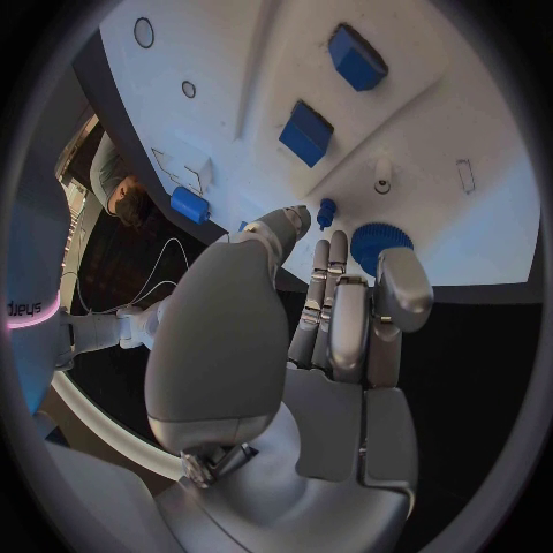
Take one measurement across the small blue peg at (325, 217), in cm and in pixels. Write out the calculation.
Real size ≈ 2.3 cm
Edge pixels: (322, 230), (330, 200)
Size in pixels = √((330 - 322)² + (230 - 200)²) = 31 px
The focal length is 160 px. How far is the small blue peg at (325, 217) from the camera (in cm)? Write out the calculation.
Distance from the camera = focal length · real size / size in pixels = 160 · 2.3 / 31 = 11.9 cm
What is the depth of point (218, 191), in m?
0.19
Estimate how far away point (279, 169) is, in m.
0.11
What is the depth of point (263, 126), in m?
0.08
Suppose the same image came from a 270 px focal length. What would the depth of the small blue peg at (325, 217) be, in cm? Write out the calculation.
Distance from the camera = focal length · real size / size in pixels = 270 · 2.3 / 31 = 20.0 cm
